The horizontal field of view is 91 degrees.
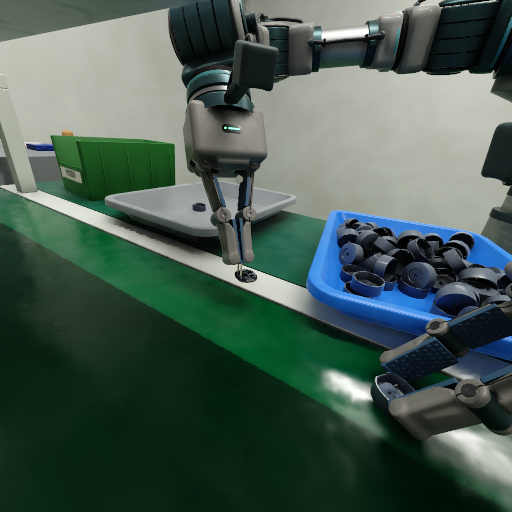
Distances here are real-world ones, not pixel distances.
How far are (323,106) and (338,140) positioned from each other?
1.009 feet

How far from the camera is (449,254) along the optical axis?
31.3 cm

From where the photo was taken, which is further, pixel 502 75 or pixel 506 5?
pixel 502 75

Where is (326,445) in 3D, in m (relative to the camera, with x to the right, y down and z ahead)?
(0.043, 0.117, 0.155)

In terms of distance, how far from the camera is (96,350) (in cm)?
20.4

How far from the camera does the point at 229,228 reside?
239mm

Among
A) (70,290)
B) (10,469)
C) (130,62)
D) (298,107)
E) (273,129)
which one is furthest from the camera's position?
(273,129)

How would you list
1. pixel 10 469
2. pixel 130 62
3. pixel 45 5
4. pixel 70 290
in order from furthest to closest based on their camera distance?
pixel 130 62 → pixel 70 290 → pixel 45 5 → pixel 10 469

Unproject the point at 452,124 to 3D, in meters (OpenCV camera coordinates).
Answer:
(1.366, -0.914, 1.750)

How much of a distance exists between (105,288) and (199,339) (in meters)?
0.14

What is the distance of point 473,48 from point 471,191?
72.04 inches

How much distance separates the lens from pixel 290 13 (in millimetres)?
2026

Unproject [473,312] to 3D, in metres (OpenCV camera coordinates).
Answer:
(0.143, 0.037, 0.166)

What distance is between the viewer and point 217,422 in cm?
16.2

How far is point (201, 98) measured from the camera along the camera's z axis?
22.1 centimetres

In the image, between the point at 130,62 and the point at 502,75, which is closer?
the point at 502,75

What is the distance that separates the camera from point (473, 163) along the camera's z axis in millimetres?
1761

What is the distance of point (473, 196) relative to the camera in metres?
1.82

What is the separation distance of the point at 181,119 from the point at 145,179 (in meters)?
1.61

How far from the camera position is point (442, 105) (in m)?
1.74

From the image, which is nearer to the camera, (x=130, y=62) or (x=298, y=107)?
(x=130, y=62)

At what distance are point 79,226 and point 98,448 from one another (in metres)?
0.40

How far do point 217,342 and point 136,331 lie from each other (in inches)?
2.92
